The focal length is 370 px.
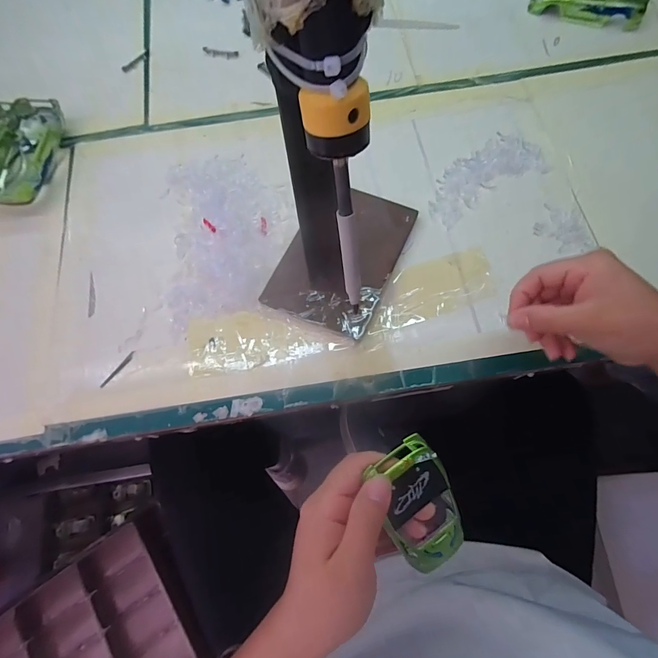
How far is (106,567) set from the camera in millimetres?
844

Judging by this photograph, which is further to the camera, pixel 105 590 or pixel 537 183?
pixel 105 590

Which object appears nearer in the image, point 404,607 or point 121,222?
point 404,607

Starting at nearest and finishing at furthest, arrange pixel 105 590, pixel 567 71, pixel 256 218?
pixel 256 218, pixel 567 71, pixel 105 590

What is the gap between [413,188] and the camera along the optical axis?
0.39 m

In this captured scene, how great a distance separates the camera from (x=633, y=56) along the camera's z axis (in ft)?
1.47

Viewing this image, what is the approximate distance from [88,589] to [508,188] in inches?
43.05

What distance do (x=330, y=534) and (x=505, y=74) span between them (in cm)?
52.1

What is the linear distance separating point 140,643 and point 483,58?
3.942 feet

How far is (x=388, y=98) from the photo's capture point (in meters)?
0.43

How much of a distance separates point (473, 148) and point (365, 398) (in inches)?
11.62

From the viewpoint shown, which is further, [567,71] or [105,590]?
[105,590]

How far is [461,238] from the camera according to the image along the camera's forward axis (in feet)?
1.21

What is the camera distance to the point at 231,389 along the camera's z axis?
32.7 centimetres

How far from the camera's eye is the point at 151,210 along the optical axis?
0.40 metres

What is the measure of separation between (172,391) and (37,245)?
0.730 ft

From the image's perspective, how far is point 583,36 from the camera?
1.494ft

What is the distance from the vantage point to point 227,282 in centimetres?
35.6

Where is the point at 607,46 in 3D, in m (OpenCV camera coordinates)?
(0.335, -0.340, 0.449)

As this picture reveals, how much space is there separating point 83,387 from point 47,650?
86.4cm

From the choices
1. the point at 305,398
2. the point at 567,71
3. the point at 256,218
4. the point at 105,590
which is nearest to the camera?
the point at 305,398

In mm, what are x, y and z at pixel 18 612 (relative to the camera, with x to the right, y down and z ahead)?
(-672, 614, 808)

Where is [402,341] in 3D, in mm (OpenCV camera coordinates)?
(66, 11, 333)
